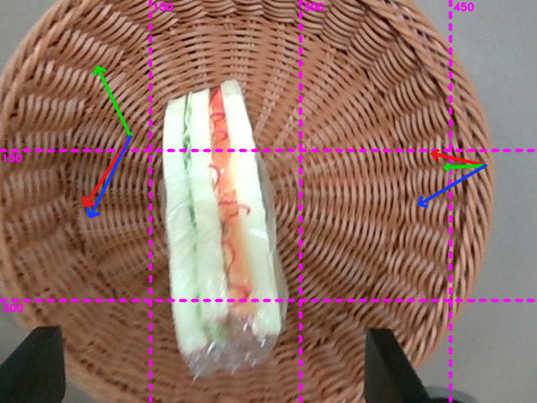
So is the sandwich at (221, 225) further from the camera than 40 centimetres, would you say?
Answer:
no
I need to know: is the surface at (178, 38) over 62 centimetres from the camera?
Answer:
no
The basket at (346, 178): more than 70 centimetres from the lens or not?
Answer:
no
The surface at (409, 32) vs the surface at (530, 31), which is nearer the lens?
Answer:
the surface at (409, 32)
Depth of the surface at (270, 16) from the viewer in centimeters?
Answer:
around 31.0 centimetres
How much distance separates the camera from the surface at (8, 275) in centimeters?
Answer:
around 29.6 centimetres
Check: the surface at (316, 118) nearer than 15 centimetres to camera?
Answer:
no
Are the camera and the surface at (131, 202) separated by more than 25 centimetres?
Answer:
yes
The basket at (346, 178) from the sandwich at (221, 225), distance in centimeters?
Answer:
around 11.3 centimetres
